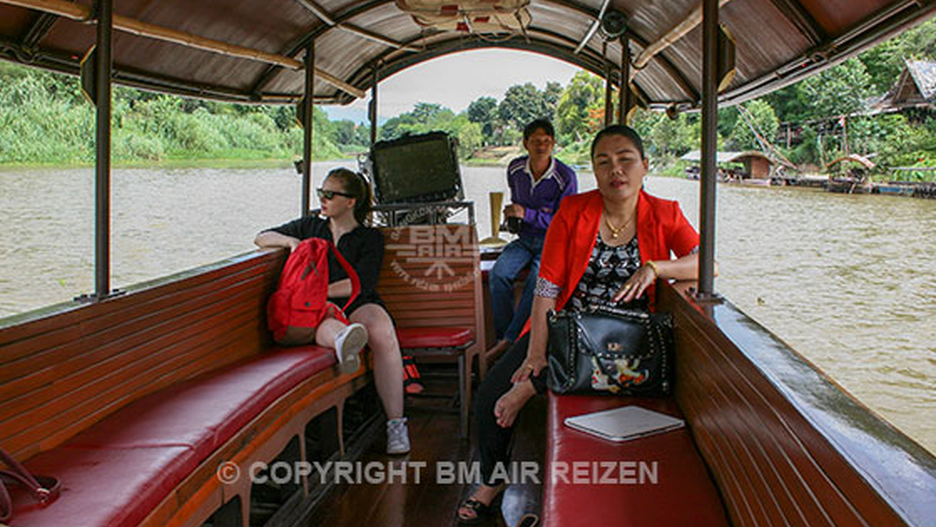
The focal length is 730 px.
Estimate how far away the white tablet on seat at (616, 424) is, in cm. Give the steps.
Edges: (564, 420), (684, 425)
Physical span: about 38.3 cm
Apparent span = sqrt((684 - 564)^2 + (425 - 420)^2) = 120 px
Distance = focal length * physical span / apparent span = 730 * 38.3 / 120 = 233.0 cm
